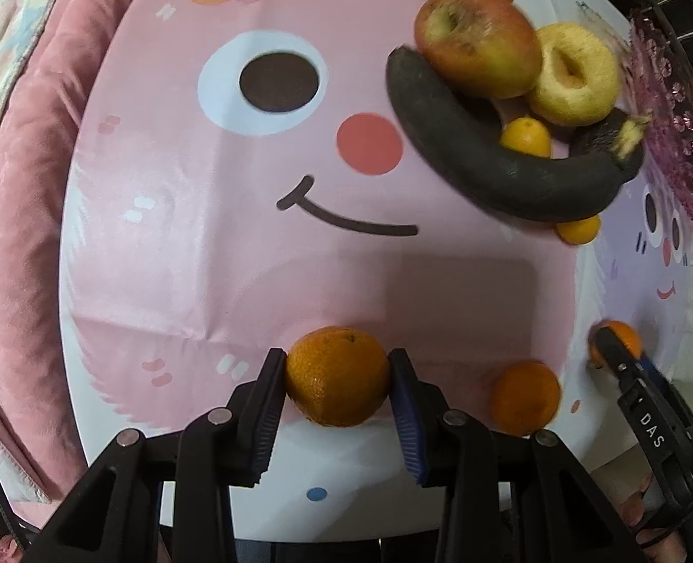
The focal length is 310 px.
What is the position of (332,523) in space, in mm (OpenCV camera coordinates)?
(-7, 162, 165)

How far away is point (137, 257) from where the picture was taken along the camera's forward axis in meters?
0.131

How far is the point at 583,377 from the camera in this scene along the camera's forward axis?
0.193 meters

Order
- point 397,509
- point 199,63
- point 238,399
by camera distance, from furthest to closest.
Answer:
point 397,509
point 199,63
point 238,399

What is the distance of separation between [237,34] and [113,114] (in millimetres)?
82

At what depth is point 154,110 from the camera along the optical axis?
0.124 metres

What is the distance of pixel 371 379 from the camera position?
0.328ft

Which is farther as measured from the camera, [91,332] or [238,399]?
[91,332]

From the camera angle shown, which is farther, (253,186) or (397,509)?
(397,509)

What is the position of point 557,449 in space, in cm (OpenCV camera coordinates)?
(5.3, 4.1, 5.7)

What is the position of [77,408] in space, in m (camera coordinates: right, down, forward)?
(-0.164, 0.079, 0.128)

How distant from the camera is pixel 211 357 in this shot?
0.466ft

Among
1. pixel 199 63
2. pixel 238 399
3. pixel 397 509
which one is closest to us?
pixel 238 399

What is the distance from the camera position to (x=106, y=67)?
112 millimetres

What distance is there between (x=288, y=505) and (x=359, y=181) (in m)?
0.194

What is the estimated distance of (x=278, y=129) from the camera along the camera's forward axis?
138mm

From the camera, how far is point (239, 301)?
142 millimetres

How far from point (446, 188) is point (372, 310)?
0.075m

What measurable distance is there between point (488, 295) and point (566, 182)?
77 mm

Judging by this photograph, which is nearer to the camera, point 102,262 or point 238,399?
point 238,399

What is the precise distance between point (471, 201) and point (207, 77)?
0.515ft

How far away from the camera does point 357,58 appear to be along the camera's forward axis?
14.1 cm
